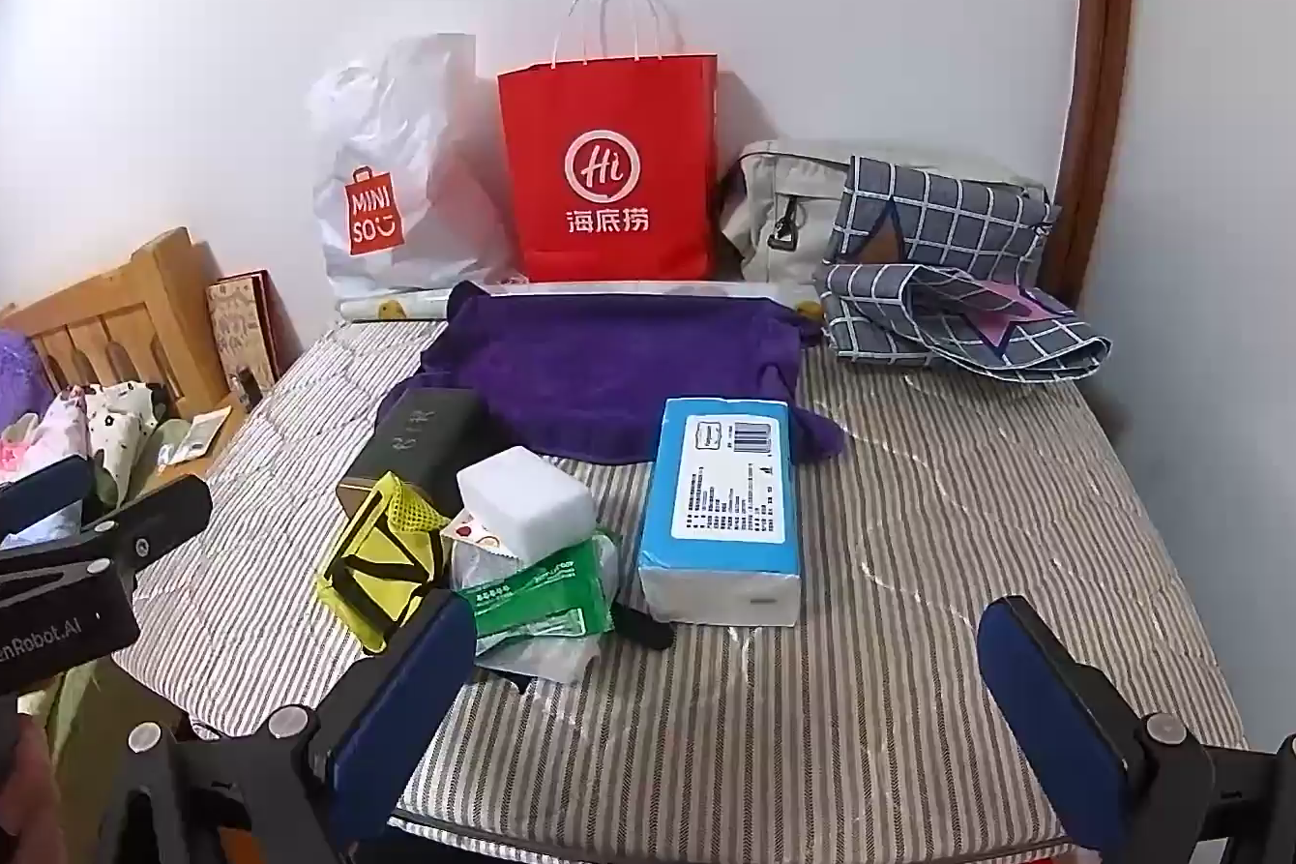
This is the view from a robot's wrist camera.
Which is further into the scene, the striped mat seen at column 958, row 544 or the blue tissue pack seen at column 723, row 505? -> the striped mat
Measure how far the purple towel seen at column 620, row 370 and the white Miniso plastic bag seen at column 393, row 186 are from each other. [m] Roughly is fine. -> approx. 0.35m
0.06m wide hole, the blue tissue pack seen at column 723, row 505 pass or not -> no
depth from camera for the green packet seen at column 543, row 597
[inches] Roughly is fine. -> approx. 12in
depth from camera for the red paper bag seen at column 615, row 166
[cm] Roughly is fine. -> approx. 60cm
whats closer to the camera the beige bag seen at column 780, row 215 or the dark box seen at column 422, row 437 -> the dark box
